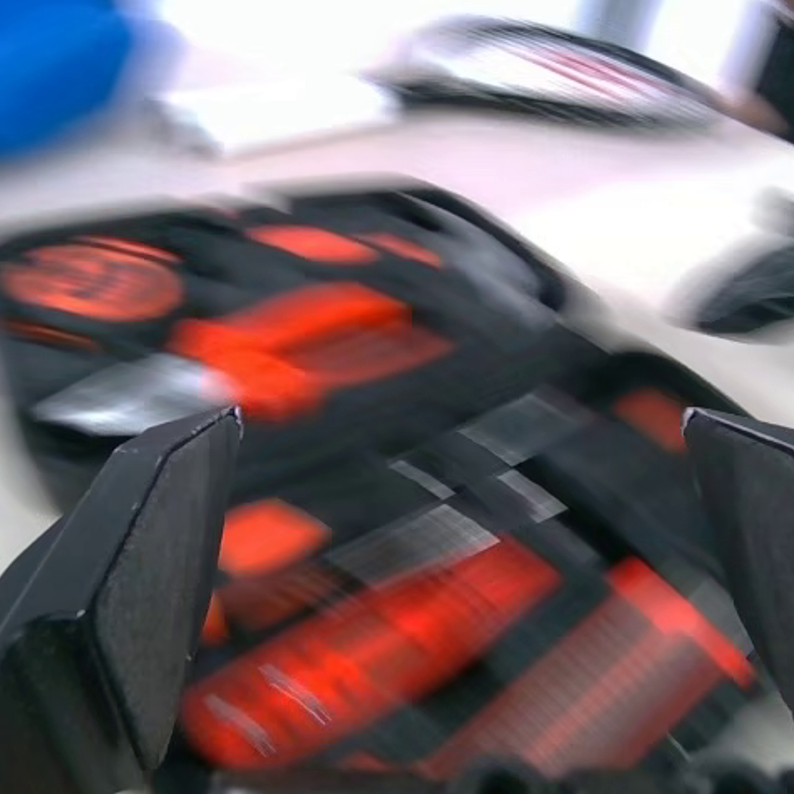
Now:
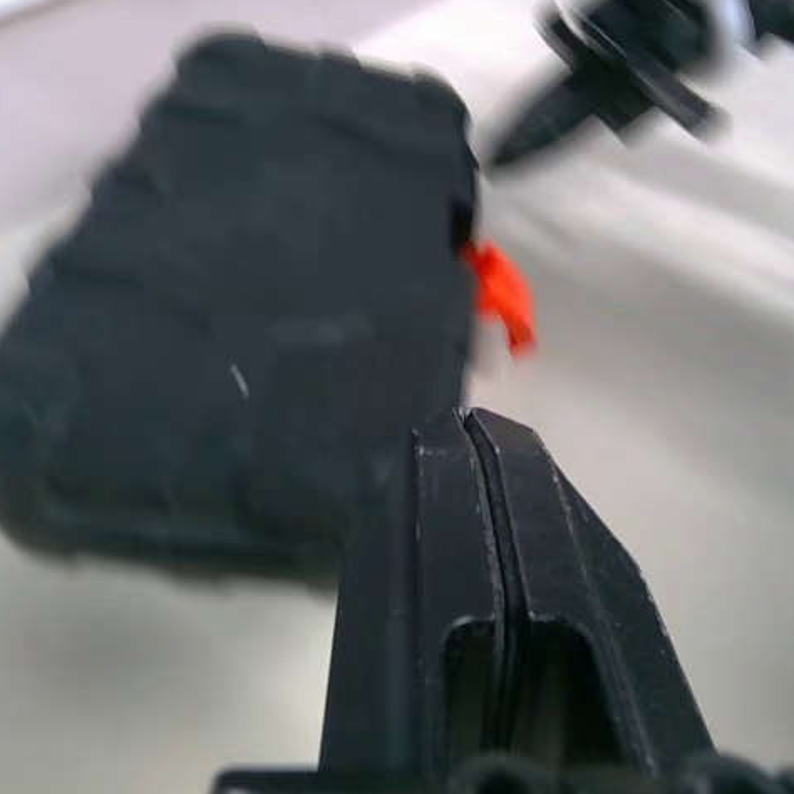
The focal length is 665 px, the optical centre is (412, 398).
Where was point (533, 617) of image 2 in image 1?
on the gripper
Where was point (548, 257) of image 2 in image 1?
hidden
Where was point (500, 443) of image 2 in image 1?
on the gripper
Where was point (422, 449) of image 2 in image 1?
on the gripper
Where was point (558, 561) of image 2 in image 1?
on the gripper
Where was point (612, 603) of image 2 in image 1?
on the gripper
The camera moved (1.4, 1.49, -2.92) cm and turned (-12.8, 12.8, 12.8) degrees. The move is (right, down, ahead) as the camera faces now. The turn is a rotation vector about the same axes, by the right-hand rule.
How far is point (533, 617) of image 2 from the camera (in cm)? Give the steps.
Match in image 1: it moves with the camera, so can't triangulate
Depth by eye ≈ 5.8 cm
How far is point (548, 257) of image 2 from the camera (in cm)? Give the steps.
Match in image 1: hidden, so can't triangulate
Depth by eye ≈ 31.0 cm
